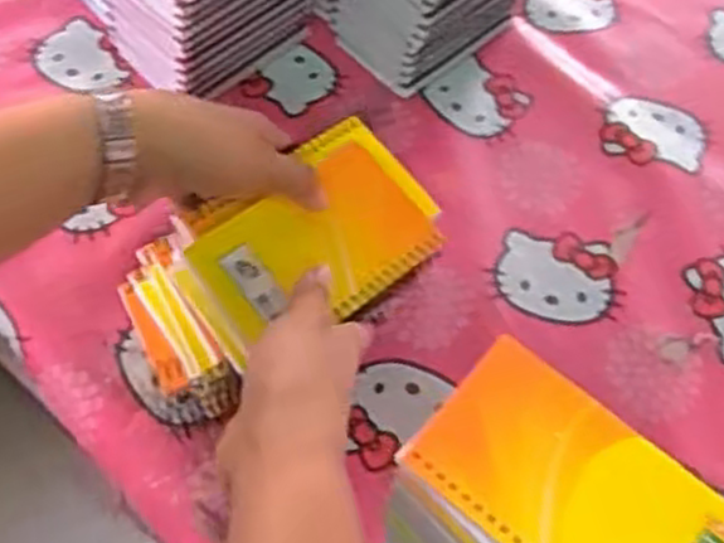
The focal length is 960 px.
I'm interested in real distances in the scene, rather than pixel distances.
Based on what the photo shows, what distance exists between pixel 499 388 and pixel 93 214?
33.8 centimetres

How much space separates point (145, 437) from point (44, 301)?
11.4cm

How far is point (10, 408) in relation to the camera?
125.0cm

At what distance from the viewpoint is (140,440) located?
0.58 metres

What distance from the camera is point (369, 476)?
0.59 m

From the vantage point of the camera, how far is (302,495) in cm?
40.0

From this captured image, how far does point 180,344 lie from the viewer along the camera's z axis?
0.57 metres

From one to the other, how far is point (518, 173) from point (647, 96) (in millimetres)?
144

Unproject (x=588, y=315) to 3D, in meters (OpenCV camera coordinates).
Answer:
(0.151, 0.028, 0.668)

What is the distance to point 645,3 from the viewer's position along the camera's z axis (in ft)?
2.73

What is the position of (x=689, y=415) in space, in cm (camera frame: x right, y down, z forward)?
(20.5, 8.8, 63.7)

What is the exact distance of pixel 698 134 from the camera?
758 millimetres

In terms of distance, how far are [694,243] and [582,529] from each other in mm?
350

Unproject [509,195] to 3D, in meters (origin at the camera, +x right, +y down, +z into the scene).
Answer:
(0.106, -0.056, 0.709)

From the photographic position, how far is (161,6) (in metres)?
0.64

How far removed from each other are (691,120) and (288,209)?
383 mm

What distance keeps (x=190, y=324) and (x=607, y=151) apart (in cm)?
35.7

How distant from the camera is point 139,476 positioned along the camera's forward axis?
579 mm
